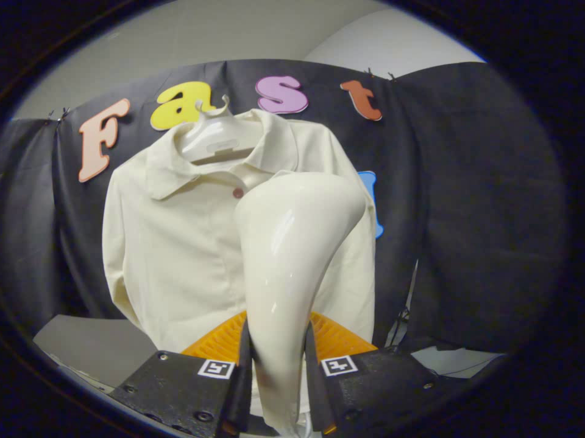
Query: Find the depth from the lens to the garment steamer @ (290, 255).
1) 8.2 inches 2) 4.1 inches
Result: 2)
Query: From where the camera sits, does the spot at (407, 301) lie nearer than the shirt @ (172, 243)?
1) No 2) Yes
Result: 1)
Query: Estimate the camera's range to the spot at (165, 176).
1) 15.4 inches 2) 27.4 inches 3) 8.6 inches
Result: 3)
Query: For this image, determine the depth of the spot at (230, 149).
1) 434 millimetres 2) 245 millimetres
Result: 2)
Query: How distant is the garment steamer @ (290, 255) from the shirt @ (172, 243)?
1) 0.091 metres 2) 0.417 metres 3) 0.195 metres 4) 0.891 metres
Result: 3)
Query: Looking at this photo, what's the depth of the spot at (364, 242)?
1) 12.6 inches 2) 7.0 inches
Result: 1)
